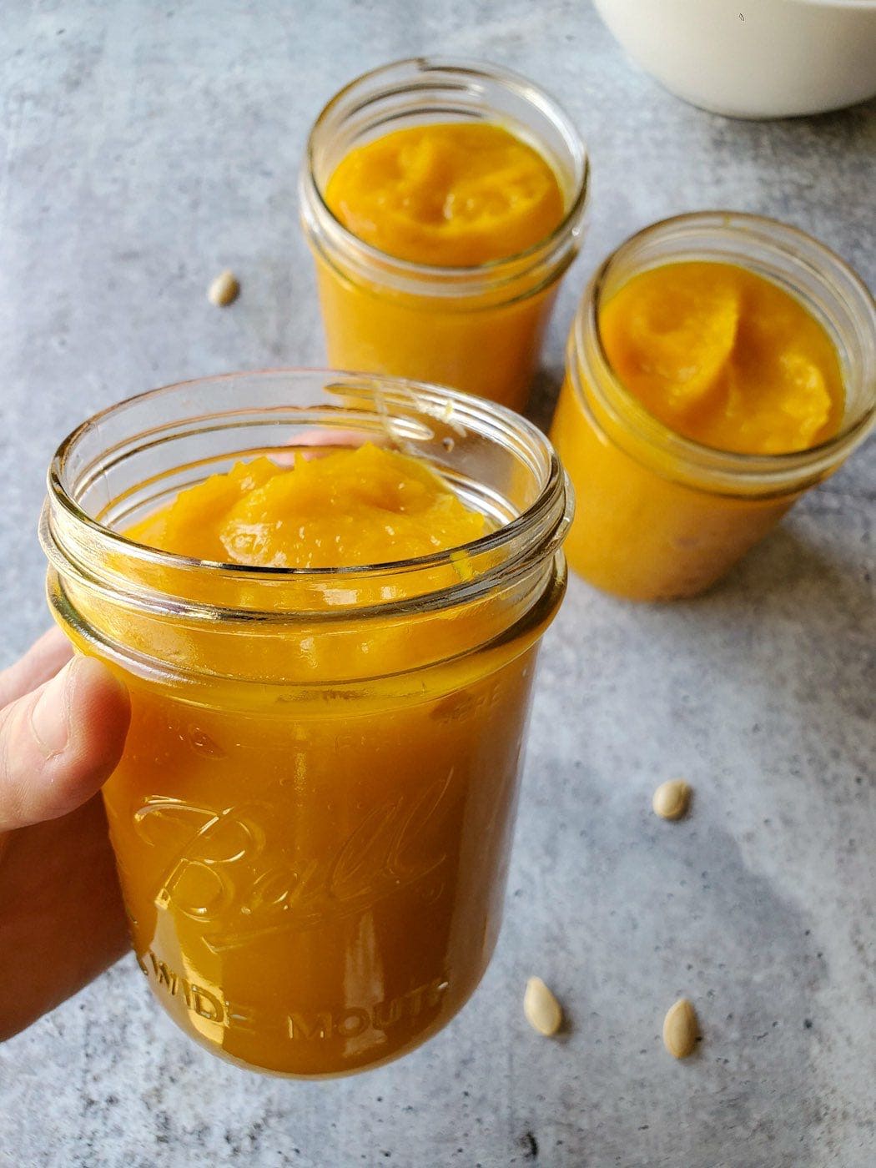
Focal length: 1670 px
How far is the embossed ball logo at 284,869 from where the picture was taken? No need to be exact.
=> Approx. 0.28 meters.
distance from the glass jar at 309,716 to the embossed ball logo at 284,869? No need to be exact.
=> Approx. 0.03 meters.
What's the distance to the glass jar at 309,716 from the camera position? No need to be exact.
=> Approx. 0.26 meters.
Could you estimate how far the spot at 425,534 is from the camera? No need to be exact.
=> Approx. 0.28 meters.
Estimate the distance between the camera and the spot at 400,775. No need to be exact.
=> Approx. 0.27 meters.
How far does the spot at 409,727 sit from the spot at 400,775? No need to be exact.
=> Approx. 0.01 meters.
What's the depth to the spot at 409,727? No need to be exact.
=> Approx. 0.27 meters.
